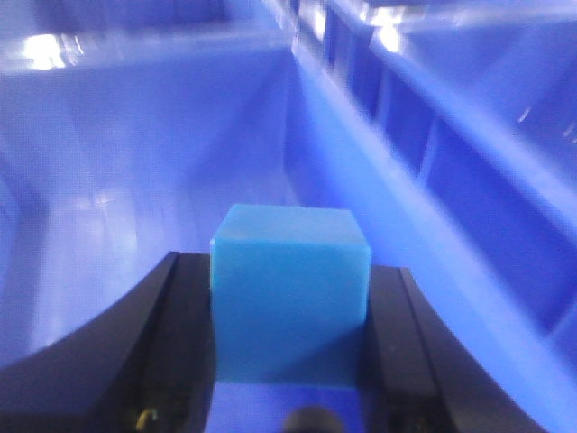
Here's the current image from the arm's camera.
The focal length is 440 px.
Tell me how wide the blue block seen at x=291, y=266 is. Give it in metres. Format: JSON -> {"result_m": 0.032}
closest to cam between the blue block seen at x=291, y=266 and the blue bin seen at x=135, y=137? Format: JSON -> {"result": "blue block"}
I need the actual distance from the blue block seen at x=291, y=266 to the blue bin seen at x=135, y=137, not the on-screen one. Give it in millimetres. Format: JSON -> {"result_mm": 409}
